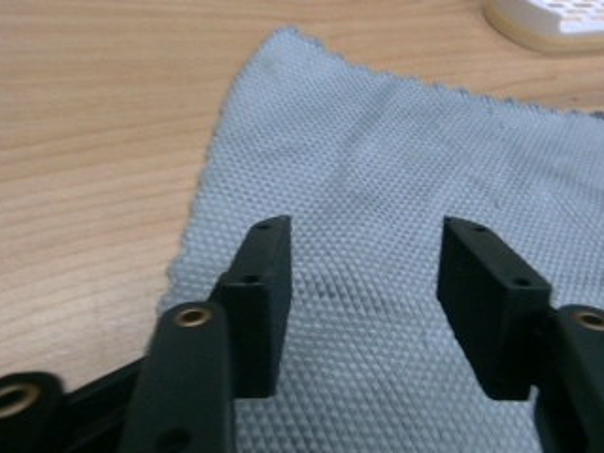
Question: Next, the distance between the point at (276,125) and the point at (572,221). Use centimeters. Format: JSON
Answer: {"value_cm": 14}

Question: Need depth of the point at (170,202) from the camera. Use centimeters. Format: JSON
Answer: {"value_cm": 15}

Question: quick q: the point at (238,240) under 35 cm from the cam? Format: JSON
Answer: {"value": true}

